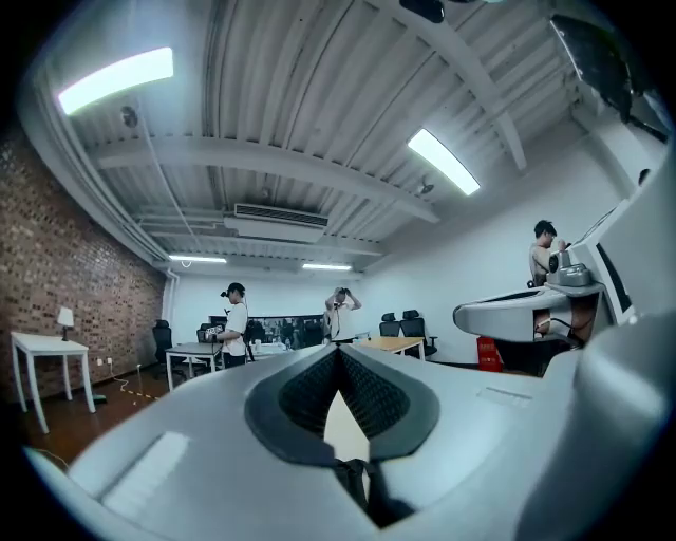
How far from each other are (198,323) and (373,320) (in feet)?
15.456

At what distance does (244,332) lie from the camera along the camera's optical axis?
5.289 ft

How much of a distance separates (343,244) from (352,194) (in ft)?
4.554

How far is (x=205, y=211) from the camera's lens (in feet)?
6.390

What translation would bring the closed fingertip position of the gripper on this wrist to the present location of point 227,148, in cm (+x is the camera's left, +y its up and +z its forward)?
(111.6, 124.6, 106.5)

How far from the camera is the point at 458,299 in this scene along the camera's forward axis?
231.7 centimetres

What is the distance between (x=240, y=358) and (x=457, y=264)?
11.465 feet

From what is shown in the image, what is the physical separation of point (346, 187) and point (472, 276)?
2383 mm

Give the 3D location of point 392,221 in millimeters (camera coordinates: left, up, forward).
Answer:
(-1134, 951, 3136)

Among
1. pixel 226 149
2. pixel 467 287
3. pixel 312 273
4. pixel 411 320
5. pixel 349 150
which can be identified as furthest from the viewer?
pixel 312 273

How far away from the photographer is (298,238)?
279.2 centimetres

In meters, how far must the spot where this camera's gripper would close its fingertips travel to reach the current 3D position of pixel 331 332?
2.397

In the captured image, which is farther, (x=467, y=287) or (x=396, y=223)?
(x=396, y=223)

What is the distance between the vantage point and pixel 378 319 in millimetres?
4111

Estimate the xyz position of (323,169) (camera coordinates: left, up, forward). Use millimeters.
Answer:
(161, 1109, 1633)

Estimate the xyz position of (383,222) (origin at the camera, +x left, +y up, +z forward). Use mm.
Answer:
(-960, 931, 3172)

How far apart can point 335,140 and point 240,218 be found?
1.661 metres

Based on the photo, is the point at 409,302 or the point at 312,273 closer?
the point at 409,302

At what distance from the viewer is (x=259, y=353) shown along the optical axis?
2.038m

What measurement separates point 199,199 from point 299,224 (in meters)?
1.644

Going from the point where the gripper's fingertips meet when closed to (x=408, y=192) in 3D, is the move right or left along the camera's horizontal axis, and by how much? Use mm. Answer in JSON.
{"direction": "right", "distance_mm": 1110}

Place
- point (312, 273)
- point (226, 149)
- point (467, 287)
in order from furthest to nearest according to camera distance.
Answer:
point (312, 273) > point (467, 287) > point (226, 149)

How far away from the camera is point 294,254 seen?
421.3cm

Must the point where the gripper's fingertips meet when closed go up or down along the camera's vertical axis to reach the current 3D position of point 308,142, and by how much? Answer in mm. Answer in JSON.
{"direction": "up", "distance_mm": 1410}

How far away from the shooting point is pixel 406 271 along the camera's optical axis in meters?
3.372

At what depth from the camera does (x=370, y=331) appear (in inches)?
173.39

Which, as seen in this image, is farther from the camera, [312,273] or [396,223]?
[312,273]
